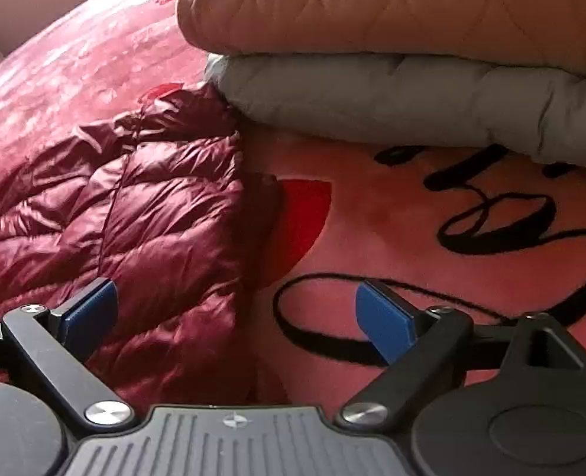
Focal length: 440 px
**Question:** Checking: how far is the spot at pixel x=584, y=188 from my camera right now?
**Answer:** ~0.209 meters

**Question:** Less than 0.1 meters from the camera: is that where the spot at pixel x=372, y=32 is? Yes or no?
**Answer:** no

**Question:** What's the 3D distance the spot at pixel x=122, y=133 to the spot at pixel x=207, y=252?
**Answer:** ~0.148 meters

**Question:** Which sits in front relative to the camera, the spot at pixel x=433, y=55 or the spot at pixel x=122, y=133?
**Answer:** the spot at pixel x=433, y=55

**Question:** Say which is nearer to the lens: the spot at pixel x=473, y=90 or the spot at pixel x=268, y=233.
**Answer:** the spot at pixel x=473, y=90

